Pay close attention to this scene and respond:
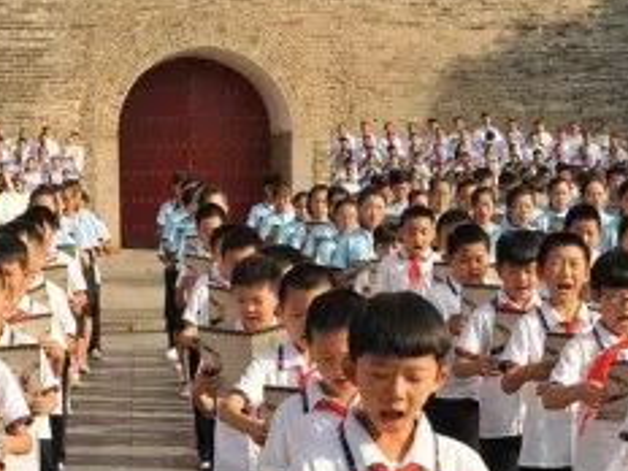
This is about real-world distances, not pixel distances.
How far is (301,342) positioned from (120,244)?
20.5 m

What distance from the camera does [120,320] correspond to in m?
18.8

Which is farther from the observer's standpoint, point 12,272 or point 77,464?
point 77,464

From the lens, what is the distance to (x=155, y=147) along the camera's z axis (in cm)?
2631

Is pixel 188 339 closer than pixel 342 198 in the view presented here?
Yes

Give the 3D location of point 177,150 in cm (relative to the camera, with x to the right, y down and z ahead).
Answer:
(-209, -131, 2630)

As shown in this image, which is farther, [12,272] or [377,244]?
[377,244]

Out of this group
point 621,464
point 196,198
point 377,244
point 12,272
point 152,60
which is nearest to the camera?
point 621,464

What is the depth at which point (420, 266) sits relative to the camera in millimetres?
9435

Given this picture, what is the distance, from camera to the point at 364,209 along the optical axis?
12.1 meters

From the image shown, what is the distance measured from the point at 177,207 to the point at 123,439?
526 centimetres

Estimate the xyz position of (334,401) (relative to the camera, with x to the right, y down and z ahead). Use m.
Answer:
(0.05, 0.46, 4.78)

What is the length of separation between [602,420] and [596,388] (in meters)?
0.19

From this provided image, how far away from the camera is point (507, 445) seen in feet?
24.6

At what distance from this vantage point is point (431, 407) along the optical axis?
25.3ft

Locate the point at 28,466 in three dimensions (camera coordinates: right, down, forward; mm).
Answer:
(-1018, 828, 6097)

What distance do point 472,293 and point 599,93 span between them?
782 inches

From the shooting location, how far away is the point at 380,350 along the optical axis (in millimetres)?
3604

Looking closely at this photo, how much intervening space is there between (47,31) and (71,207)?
9938mm

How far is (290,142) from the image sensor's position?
25497 millimetres

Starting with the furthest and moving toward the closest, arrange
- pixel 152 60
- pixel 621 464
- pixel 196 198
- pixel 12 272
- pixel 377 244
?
pixel 152 60 > pixel 196 198 > pixel 377 244 > pixel 12 272 > pixel 621 464

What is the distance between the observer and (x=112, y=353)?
660 inches

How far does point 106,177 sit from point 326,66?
143 inches
